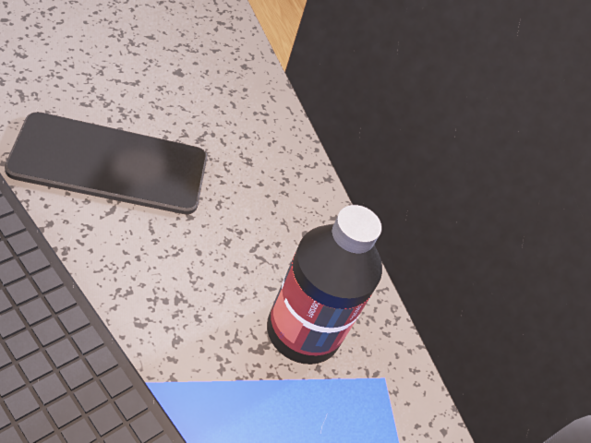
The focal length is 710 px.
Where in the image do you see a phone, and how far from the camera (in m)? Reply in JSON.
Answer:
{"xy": [107, 163], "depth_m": 0.613}

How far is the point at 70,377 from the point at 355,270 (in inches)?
8.01

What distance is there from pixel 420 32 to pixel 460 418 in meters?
0.708

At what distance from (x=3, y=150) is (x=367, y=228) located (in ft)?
1.090

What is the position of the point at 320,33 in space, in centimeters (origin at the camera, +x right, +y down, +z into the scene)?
(5.0, -36.9, 139.3)

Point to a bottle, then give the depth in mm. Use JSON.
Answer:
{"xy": [326, 287], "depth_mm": 475}

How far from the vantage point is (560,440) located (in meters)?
0.285

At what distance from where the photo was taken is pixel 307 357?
1.779 feet

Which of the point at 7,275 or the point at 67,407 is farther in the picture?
the point at 7,275

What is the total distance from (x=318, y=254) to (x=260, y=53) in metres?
0.361

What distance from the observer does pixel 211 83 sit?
721mm

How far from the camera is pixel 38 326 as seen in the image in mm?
496

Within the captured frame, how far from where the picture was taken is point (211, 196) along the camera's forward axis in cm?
63.1

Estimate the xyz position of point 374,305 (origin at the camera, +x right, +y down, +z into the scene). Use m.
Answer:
(0.067, 0.072, 0.601)

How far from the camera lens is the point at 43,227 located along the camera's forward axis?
56.8 cm

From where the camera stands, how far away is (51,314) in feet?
1.652

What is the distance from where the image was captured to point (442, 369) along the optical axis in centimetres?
117.6
